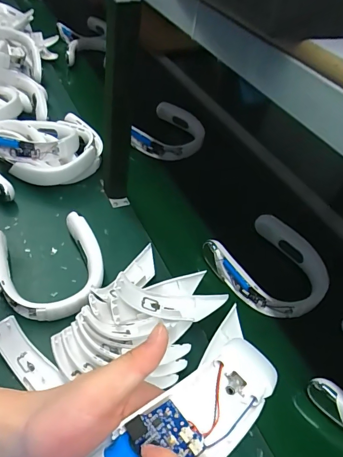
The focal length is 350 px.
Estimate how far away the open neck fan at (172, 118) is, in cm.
97.0
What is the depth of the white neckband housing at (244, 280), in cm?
68.0
